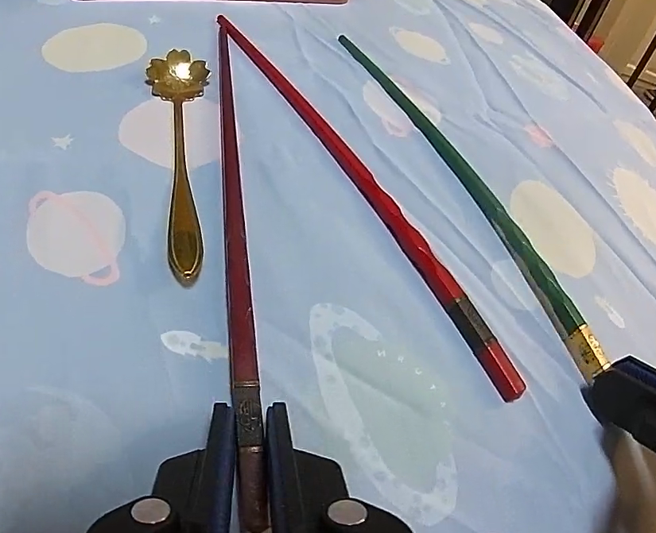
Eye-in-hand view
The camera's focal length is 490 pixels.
camera proximity pixel (28,141) vs pixel (53,292)	Pixel (53,292).
more remote of pixel (72,226) and pixel (613,46)	Pixel (613,46).
pixel (200,52) ↔ pixel (557,254) distance	19.3 cm.
pixel (399,364)/pixel (200,52) closer to camera	Pixel (399,364).
pixel (557,254) distance from lens	20.3 cm.
